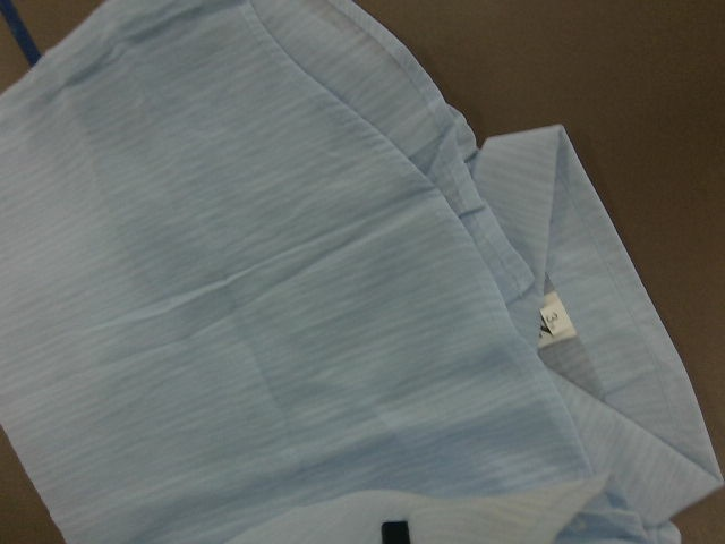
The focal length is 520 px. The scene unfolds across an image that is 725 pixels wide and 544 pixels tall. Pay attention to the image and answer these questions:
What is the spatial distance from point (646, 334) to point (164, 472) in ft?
0.967

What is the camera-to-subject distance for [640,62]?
0.259 metres

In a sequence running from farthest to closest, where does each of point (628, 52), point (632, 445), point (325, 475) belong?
point (325, 475) > point (632, 445) > point (628, 52)

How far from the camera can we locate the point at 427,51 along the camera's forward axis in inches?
10.87

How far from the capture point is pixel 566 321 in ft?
0.918

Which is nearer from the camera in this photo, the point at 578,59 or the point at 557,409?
the point at 578,59

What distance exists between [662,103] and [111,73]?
0.302 meters

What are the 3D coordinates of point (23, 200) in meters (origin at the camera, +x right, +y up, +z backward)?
(-0.215, 0.044, -0.330)

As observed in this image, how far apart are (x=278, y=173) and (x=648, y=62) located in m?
0.199

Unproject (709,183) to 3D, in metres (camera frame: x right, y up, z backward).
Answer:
(0.173, 0.044, -0.261)

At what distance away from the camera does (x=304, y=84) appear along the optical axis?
0.949 ft

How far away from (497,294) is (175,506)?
242 mm

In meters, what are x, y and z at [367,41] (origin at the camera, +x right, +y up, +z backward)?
(0.002, 0.123, -0.280)

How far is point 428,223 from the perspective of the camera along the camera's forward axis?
28.6 cm

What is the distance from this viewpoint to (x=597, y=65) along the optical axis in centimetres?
26.3

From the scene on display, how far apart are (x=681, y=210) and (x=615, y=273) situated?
4.4cm

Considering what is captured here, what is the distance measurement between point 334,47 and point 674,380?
0.253 m

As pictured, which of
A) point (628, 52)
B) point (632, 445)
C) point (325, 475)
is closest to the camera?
point (628, 52)

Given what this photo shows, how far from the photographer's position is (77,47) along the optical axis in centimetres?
30.9

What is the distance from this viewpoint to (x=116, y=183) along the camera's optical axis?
315mm

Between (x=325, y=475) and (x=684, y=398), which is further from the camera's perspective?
(x=325, y=475)

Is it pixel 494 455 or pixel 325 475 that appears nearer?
pixel 494 455

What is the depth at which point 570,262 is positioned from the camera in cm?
27.6
